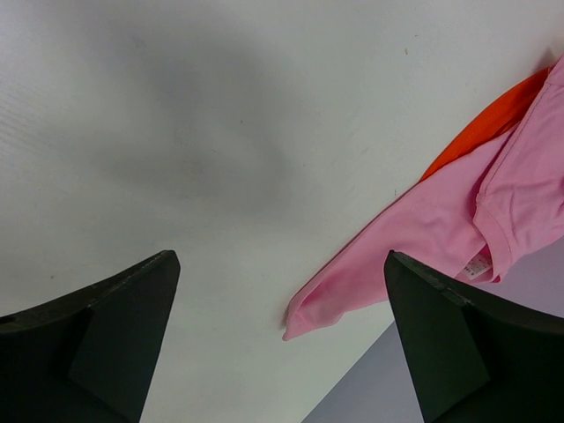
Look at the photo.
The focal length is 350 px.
Input: I need to know: is the surface at (x=407, y=345) nearer the camera than the surface at (x=261, y=88) is?
Output: Yes
Input: How far off is the surface at (x=515, y=211) from the surface at (x=47, y=354)? No need to be exact.
Output: About 0.37 m
Input: What's the distance to the surface at (x=515, y=211) from the camera position? No need to be exact.
Output: About 0.32 m
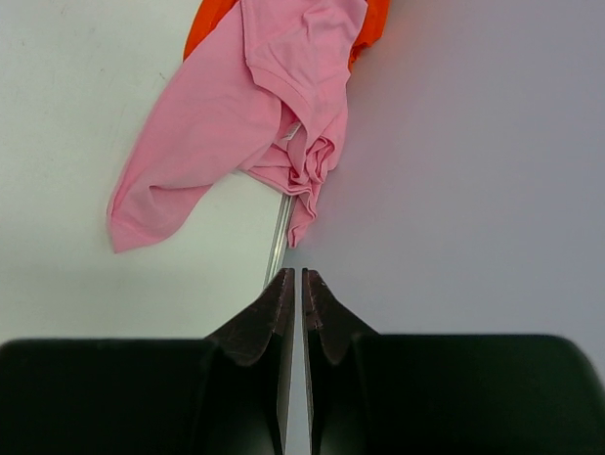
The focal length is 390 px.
Input: I need to know: is the surface at (x=240, y=333) nearer the camera than the surface at (x=589, y=10) is?
Output: Yes
Input: How far off is the surface at (x=589, y=10) from the surface at (x=240, y=333)? No need to be exact.
Output: About 0.44 m
Input: What's the distance to the surface at (x=126, y=226) from the camera position? No need to be exact.
Output: About 0.34 m
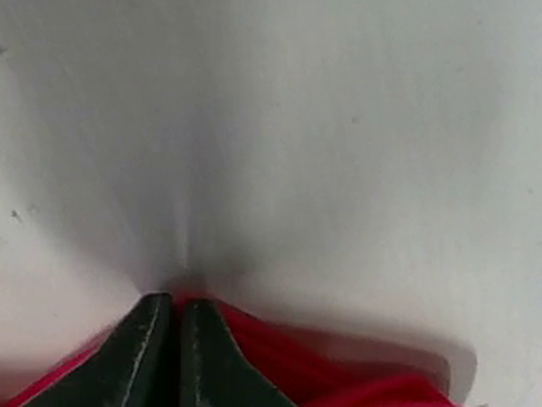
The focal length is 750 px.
Input: I need to know: is the surface at (x=174, y=348) nearer the camera than the surface at (x=115, y=113) is?
Output: No
Input: How far off is the surface at (x=333, y=253) from the surface at (x=56, y=345)? No need to be exact.
Output: About 0.07 m
Input: What's the distance to the surface at (x=141, y=263) from the camera position? No need to be exact.
Output: About 0.14 m
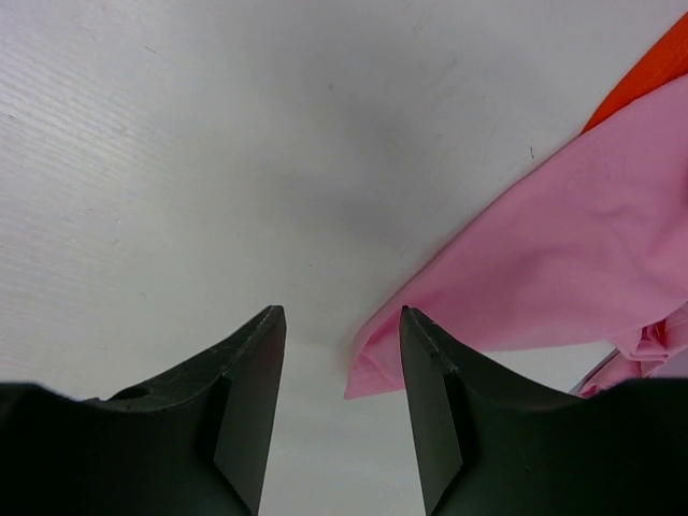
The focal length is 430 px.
Input: I need to know: is the surface at (x=591, y=113) nearer the camera than the surface at (x=269, y=25) is?
Output: No
Input: How far off is the surface at (x=591, y=113) from the surface at (x=249, y=109)? No need to be exact.
Output: About 0.17 m
Input: What's the distance to the surface at (x=63, y=350) from the camera position? No need to be exact.
Output: About 0.21 m
